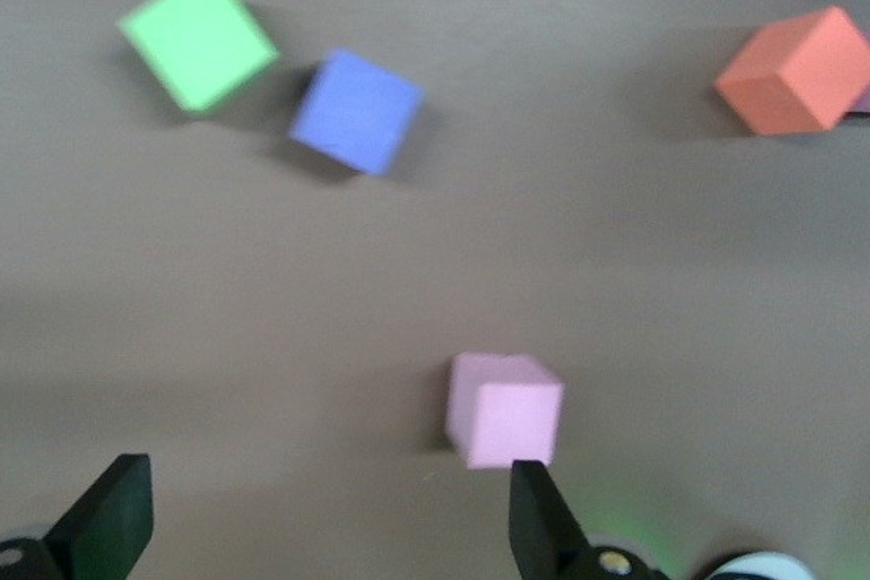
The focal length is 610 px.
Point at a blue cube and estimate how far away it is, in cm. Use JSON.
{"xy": [356, 111], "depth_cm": 36.9}
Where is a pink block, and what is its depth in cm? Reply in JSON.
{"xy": [503, 410], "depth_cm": 40.6}
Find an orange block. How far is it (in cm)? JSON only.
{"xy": [798, 74], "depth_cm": 40.5}
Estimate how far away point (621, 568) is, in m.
0.102
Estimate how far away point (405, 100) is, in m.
0.372
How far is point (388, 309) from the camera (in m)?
0.453
